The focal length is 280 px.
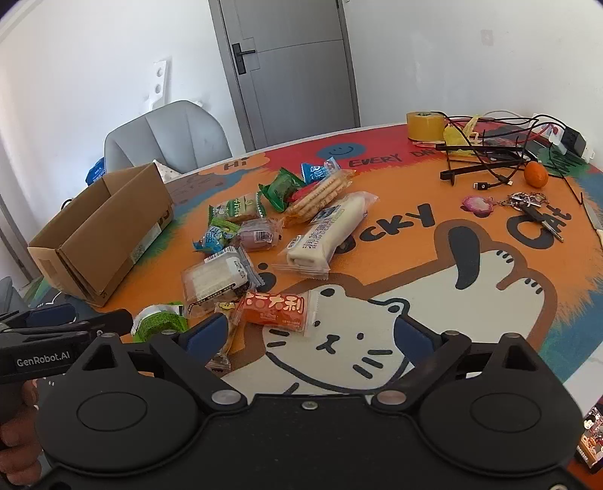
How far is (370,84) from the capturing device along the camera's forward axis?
1.49 metres

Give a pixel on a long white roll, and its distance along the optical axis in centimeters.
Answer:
[326,233], 25.4 centimeters

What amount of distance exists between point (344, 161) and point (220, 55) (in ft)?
5.31

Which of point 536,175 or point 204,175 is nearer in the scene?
point 536,175

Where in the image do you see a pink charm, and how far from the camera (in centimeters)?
(479, 205), 30.1 centimeters

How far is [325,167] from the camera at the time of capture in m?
0.38

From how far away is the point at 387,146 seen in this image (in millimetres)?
493

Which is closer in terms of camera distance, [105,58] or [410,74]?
[410,74]

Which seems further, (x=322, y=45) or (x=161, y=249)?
(x=322, y=45)

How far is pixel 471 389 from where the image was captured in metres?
0.05

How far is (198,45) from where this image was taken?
1.37 meters

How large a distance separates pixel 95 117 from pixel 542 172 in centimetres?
236.8

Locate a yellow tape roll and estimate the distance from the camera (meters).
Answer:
(426, 124), 0.466 meters

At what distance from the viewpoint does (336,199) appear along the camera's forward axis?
1.103 ft

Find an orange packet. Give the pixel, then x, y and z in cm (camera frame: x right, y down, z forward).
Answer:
(277, 311), at (-2.5, 4.7, 21.0)

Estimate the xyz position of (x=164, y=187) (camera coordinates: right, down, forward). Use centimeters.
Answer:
(-21.5, -9.0, 36.9)

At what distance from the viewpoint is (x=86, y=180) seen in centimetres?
151.8

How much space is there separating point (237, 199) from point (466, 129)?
0.40 metres

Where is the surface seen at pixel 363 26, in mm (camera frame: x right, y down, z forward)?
(315, -1297, 1244)

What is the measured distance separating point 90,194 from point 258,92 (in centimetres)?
161.7

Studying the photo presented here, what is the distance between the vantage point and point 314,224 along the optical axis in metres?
0.28
